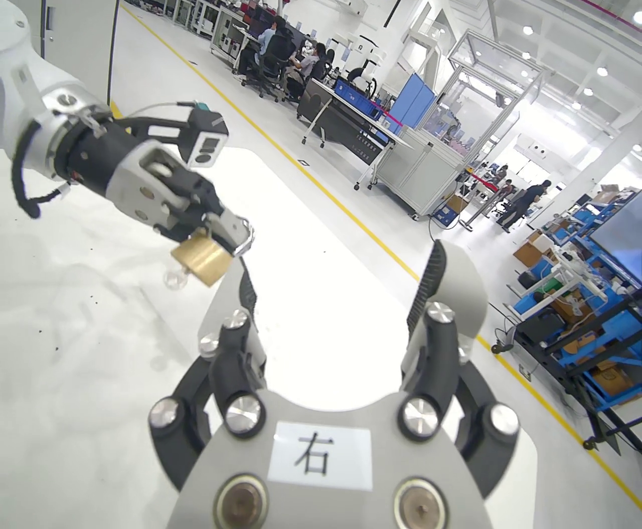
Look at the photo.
Prompt: 49 centimetres: is the lock at (202, 260) farther than that from the camera?
Response: no

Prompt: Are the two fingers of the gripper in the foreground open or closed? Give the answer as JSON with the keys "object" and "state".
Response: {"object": "foreground gripper", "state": "open"}

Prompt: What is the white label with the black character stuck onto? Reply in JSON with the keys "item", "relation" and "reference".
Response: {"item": "white label", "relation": "on", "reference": "gripper"}

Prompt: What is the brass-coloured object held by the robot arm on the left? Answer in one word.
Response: padlock

